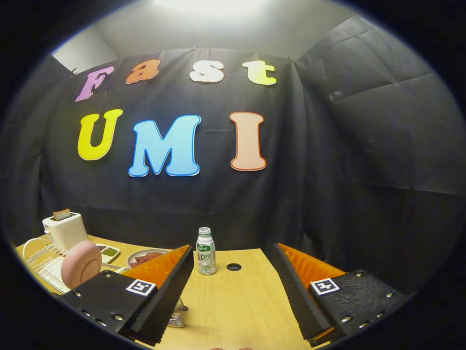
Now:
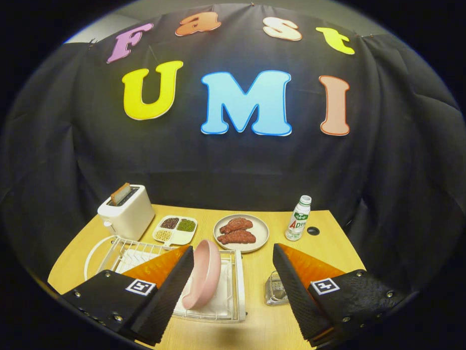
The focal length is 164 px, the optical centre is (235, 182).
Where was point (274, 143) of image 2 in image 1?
[186, 183]
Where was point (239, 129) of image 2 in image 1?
[156, 172]
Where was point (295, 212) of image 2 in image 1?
[197, 244]
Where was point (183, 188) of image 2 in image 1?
[114, 225]
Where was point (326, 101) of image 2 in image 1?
[236, 137]
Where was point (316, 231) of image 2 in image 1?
[238, 268]
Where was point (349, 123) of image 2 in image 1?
[265, 156]
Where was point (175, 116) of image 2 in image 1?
[112, 159]
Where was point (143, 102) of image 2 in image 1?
[90, 144]
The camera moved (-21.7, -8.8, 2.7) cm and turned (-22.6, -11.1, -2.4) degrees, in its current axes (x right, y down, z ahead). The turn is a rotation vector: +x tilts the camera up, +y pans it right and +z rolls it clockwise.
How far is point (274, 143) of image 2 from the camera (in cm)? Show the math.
Match in image 1: (186, 183)
Lens distortion: too large to triangulate
Estimated depth ~ 59.7 cm
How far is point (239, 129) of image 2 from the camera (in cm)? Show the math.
Match in image 1: (156, 172)
Lens distortion: too large to triangulate
Estimated depth ~ 58.5 cm
